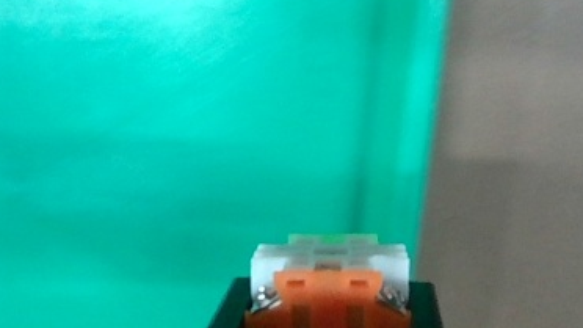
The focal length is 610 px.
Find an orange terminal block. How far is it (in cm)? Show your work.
Location: (328, 313)
Endpoints: (248, 313), (408, 313)
Size in the image = 408 − 248 = 160 px
Real size ≈ 3.5 cm
Depth = focal length × real size / size in the image = 610 × 3.5 / 160 = 13.3 cm
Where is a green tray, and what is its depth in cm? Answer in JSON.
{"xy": [143, 79], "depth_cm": 24.4}
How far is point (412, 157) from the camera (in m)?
0.234
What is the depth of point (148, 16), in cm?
23.9
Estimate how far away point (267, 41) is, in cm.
24.3
